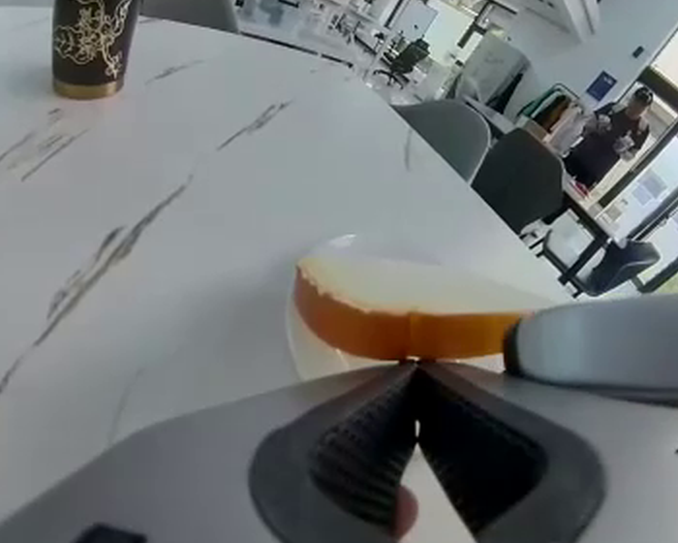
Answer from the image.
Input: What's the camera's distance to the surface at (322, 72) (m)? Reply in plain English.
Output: Roughly 0.44 m from the viewpoint.
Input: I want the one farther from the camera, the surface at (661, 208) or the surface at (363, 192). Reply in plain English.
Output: The surface at (661, 208), I'd say.
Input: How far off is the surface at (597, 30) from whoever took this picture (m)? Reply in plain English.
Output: 2.25 m from the camera.
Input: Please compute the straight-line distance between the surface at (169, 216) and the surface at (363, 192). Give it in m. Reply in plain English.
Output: The distance is about 0.16 m.
